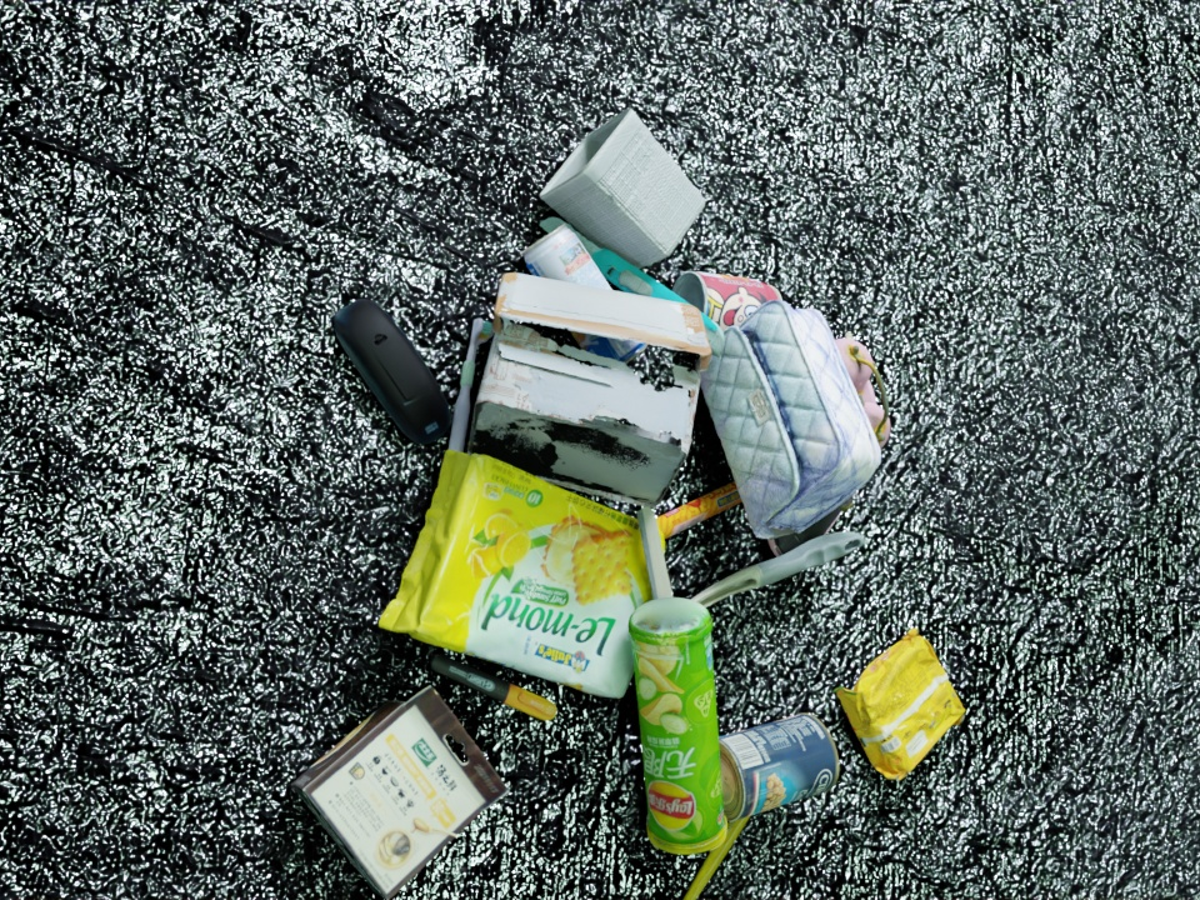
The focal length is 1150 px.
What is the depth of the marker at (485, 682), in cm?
97.9
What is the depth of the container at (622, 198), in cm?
105.8
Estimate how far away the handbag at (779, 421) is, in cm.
103.4
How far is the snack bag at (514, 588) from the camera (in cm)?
97.4
